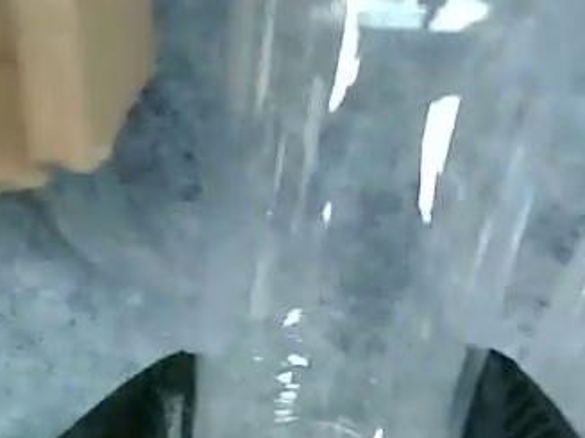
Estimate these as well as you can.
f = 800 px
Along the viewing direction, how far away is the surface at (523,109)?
~11.8 centimetres
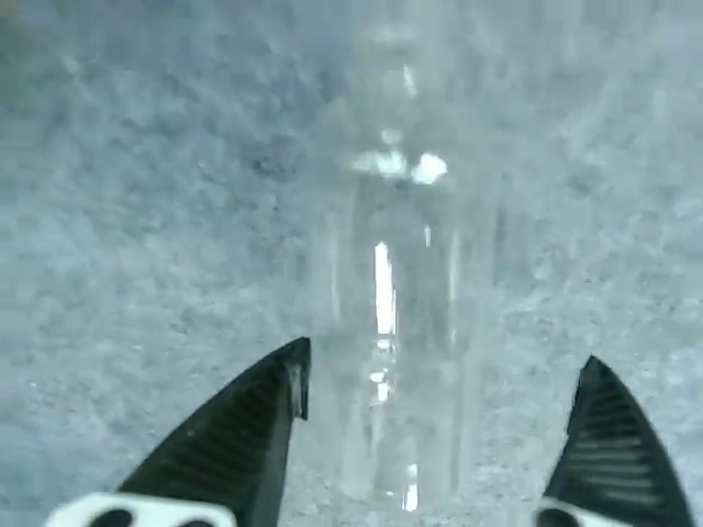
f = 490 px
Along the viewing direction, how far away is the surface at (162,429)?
~17.0 centimetres
